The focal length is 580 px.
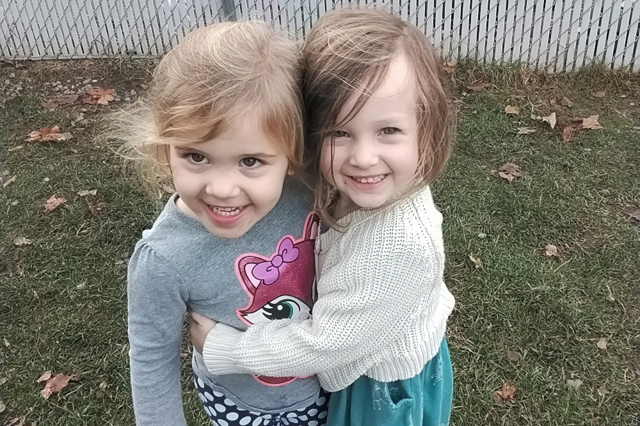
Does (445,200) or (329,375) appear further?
(445,200)

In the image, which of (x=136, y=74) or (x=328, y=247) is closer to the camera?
(x=328, y=247)

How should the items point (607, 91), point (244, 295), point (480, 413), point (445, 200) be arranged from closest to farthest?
point (244, 295), point (480, 413), point (445, 200), point (607, 91)

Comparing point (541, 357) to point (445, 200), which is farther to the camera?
point (445, 200)

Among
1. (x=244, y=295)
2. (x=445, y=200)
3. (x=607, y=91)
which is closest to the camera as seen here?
(x=244, y=295)

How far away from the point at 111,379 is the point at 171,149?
2.06 m

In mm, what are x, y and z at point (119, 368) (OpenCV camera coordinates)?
(-1022, 791, 2947)

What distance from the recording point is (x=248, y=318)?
146 cm

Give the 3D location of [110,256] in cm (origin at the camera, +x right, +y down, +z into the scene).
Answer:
(-128, 27, 353)

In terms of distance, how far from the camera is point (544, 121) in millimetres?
4516

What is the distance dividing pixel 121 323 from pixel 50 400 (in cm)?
51

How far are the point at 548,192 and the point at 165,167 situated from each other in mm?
3103

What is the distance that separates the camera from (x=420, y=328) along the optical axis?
1.43 m

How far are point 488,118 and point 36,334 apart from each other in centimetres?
348

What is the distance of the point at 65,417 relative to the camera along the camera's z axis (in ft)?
9.05

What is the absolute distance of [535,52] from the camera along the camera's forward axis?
5.09 m

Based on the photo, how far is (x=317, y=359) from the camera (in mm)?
1360

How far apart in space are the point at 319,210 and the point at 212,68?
1.52ft

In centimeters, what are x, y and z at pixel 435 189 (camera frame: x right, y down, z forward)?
(78, -16, 390)

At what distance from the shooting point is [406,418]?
151 centimetres

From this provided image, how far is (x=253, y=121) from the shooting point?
1179 mm

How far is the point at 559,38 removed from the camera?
503 cm

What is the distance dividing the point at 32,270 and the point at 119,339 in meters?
0.85
